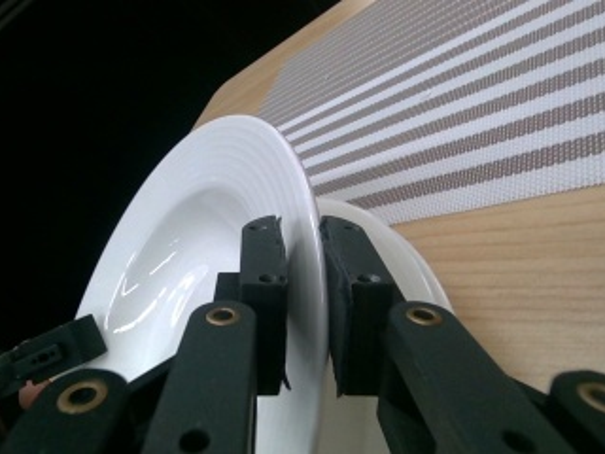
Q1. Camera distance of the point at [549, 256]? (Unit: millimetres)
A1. 154 mm

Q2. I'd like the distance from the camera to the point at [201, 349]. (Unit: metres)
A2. 0.062 m

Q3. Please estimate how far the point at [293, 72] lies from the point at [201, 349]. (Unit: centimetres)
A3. 44.3 cm

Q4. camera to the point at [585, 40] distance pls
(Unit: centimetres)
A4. 20.4 cm

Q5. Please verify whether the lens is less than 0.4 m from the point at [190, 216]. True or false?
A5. true

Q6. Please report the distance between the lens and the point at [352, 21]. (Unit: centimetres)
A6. 43.2 cm

